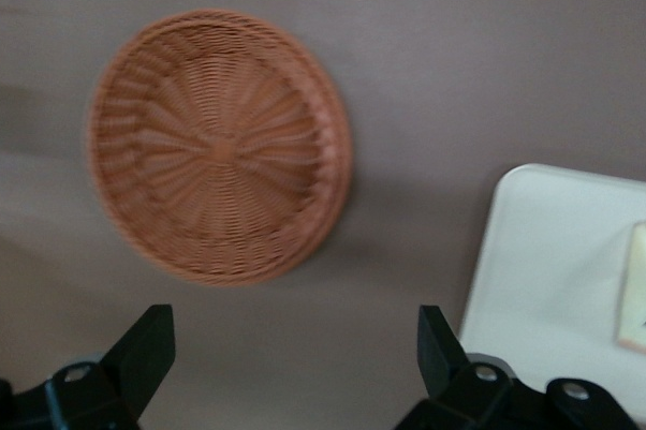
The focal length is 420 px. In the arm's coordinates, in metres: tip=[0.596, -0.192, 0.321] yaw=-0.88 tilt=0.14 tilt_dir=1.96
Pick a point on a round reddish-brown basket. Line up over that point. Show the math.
Round reddish-brown basket: at (221, 141)
Spot straight below the gripper: (355, 189)
Error right in the picture ≈ -0.153 m
Error up in the picture ≈ 0.057 m
Picture right, in the arm's axes = (cos(yaw), sin(yaw)) = (cos(-0.88), sin(-0.88)) = (0.637, -0.771)
Picture up, in the arm's axes = (-sin(yaw), cos(yaw)) = (0.771, 0.637)
Move = error right × picture right + error up × picture up = -0.153 × (0.637, -0.771) + 0.057 × (0.771, 0.637) = (-0.054, 0.154) m
Goal = tip + move = (0.596, -0.192) + (-0.054, 0.154) = (0.542, -0.038) m
Length of the move = √((-0.054)² + 0.154²) = 0.163 m
Lined up before the move (within 0.02 m)? 0.163 ≥ 0.02, so no
